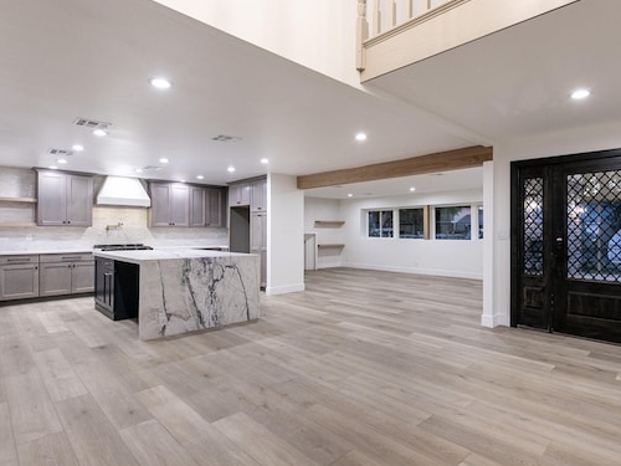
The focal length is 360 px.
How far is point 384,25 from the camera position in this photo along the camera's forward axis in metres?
3.17

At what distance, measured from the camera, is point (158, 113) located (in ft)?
12.1

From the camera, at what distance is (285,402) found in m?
2.68

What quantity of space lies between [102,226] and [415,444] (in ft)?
25.1

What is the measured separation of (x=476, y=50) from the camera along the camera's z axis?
2248mm

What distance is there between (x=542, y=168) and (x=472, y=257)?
5193 millimetres

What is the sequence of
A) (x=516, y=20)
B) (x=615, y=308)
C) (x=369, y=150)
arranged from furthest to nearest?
(x=369, y=150) → (x=615, y=308) → (x=516, y=20)

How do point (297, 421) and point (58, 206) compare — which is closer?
point (297, 421)

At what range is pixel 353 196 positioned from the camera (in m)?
11.6

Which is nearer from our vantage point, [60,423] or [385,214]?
[60,423]

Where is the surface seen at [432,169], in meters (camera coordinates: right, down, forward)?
(1.83, -0.94, 5.23)

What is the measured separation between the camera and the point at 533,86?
277cm

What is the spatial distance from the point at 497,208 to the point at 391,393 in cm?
301

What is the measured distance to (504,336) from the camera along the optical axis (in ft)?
13.6

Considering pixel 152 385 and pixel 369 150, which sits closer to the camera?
pixel 152 385

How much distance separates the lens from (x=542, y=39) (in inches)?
82.4

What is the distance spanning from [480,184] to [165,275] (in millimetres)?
7087

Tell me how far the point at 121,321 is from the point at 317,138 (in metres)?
3.70

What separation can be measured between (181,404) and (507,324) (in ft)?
13.0

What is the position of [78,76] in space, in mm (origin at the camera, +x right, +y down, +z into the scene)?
(-1726, -1176, 2844)

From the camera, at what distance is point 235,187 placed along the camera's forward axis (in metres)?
8.46

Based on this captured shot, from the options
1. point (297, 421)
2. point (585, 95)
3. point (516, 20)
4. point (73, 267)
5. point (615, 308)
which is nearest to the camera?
point (516, 20)

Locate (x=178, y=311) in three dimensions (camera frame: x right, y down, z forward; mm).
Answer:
(-1592, 951, 4530)
